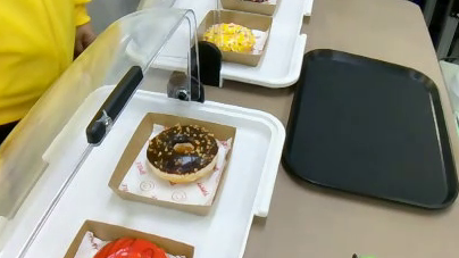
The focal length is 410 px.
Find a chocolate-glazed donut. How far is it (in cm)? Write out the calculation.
Location: (184, 151)
Edge pixels: (147, 154), (216, 154)
Apparent size = 216 - 147 = 69 px
True size: about 9.0 cm
Distance from the camera = focal length * true size / apparent size = 410 * 9.0 / 69 = 53.5 cm
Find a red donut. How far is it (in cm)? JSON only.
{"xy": [135, 256], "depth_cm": 40.4}
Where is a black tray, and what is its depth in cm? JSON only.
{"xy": [366, 132], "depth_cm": 60.7}
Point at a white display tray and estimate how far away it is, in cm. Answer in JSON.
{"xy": [280, 68], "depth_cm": 70.4}
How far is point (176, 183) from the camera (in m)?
0.514
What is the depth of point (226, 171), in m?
0.532
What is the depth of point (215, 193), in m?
0.502
